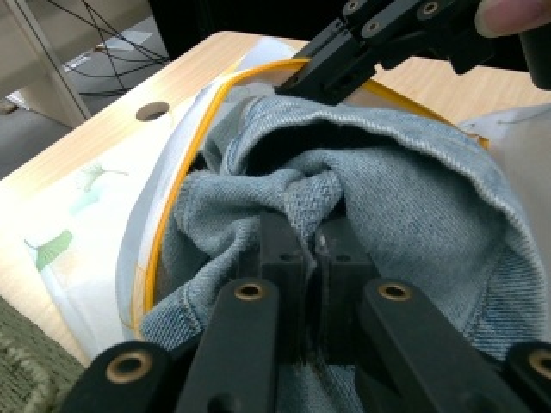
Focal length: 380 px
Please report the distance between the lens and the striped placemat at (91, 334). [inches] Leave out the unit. Striped placemat not found.
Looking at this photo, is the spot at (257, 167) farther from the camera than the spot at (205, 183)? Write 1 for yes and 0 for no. 1
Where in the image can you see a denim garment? (384, 181)
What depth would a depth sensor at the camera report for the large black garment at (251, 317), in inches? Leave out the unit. No large black garment in view.
